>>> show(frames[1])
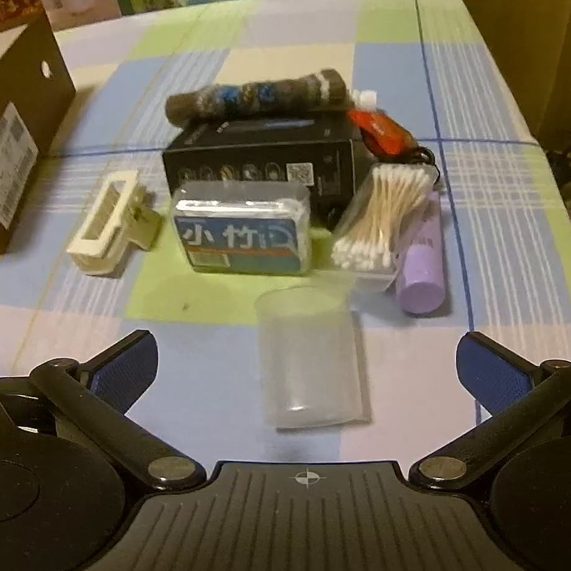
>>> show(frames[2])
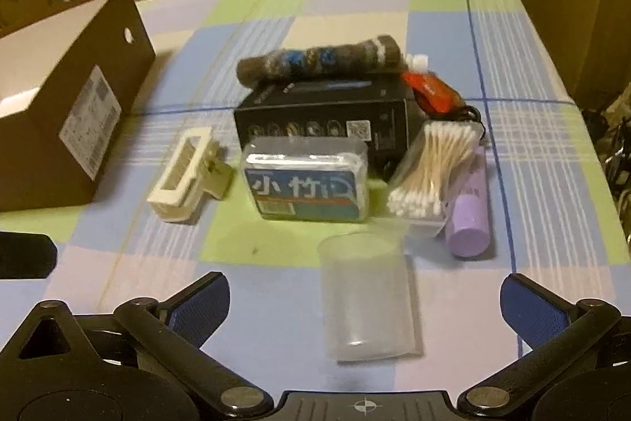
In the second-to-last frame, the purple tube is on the right.
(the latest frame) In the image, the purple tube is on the right.
